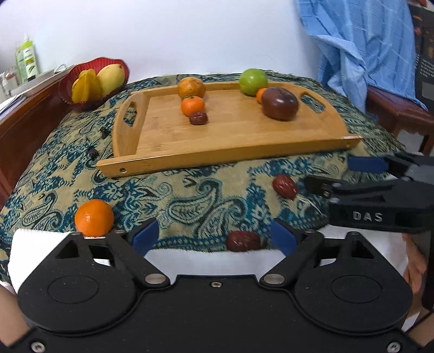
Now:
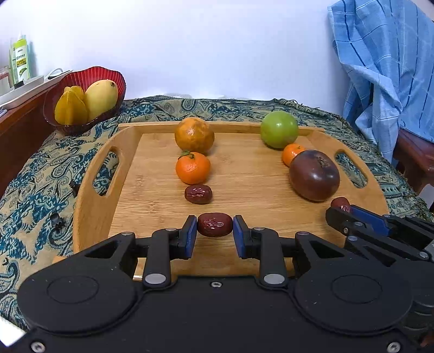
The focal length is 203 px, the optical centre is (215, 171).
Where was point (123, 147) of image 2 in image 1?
[139, 103]
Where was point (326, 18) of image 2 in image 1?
out of view
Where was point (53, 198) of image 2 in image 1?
[85, 144]
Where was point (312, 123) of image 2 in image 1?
[283, 81]
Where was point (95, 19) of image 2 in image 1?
[93, 19]
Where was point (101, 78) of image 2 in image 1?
[106, 66]
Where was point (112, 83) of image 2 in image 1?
[119, 65]
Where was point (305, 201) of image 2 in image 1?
[276, 121]
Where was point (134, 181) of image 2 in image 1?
[151, 120]
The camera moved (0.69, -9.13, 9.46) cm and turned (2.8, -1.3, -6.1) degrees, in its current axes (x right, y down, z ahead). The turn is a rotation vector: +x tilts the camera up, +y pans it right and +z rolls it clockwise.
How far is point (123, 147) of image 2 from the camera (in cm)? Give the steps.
Same point in image 1: (139, 103)
Lens distortion: too large to triangulate
Depth by eye ≈ 26.3 cm
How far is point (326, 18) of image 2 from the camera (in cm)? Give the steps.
Same point in image 1: out of view, so can't triangulate
Depth by eye ≈ 46.5 cm
